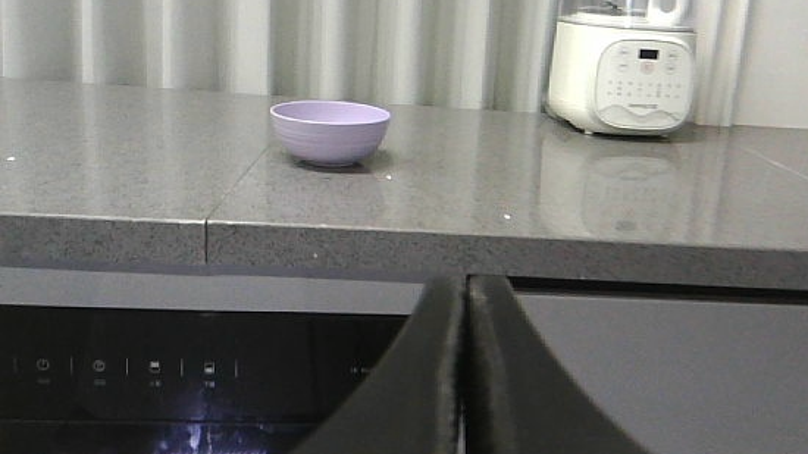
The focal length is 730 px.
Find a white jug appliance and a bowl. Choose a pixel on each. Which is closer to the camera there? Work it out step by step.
White jug appliance: pixel (622, 78), depth ≈ 105.9 cm
Bowl: pixel (320, 132), depth ≈ 76.9 cm
Compare the depths: 76.9 < 105.9
Answer: bowl
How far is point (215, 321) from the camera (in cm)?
65.4
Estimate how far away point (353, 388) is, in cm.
68.2
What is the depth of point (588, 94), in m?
1.078
